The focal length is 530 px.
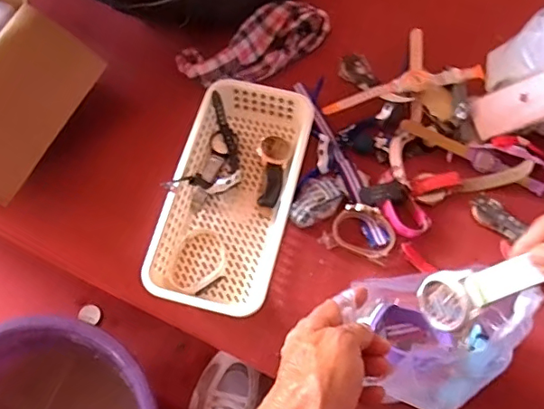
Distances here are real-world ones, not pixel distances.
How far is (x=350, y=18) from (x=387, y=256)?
1.260 feet

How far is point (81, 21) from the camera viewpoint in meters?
0.644

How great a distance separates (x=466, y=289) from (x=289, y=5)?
1.559 feet

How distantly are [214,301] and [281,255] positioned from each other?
91 mm

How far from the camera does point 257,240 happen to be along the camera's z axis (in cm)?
60.4

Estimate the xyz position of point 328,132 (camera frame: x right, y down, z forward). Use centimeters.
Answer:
(6.9, -8.8, 64.4)

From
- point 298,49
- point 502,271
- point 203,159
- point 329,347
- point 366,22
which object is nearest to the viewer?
point 329,347

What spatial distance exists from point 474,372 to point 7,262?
25.18 inches

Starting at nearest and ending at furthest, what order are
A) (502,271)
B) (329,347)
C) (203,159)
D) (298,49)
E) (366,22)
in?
(329,347) < (502,271) < (203,159) < (298,49) < (366,22)

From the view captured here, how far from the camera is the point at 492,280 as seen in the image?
13.82 inches

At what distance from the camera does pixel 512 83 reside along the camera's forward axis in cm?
60.5

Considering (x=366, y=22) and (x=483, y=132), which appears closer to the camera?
(x=483, y=132)

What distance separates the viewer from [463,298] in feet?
1.196

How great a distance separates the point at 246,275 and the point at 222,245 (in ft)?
0.143

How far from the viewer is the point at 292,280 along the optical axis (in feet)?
1.929

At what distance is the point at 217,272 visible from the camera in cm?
57.6

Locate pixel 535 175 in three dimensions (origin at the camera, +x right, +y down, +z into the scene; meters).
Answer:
(0.304, -0.033, 0.606)

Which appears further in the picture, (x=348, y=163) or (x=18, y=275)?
(x=18, y=275)

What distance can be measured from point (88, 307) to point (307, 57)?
0.471 m

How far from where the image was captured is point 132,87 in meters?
0.655

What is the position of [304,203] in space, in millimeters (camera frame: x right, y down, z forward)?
(36, -2, 596)

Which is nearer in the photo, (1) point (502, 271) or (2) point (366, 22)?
(1) point (502, 271)

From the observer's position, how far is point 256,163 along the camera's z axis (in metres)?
0.642
